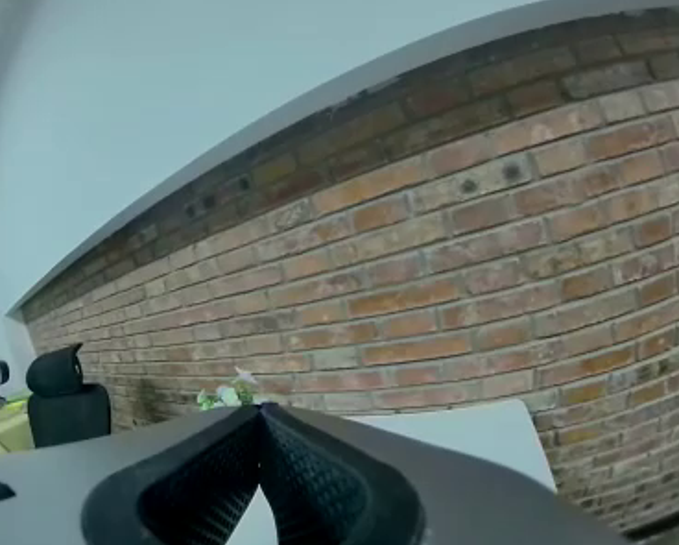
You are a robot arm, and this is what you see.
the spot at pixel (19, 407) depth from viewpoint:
84.4 centimetres
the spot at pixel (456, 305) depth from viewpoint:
56.8 centimetres
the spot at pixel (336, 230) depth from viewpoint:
59.8 centimetres
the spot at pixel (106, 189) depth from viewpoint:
57.5 centimetres
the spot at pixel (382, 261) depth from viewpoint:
58.7 centimetres
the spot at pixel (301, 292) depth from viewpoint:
64.8 centimetres
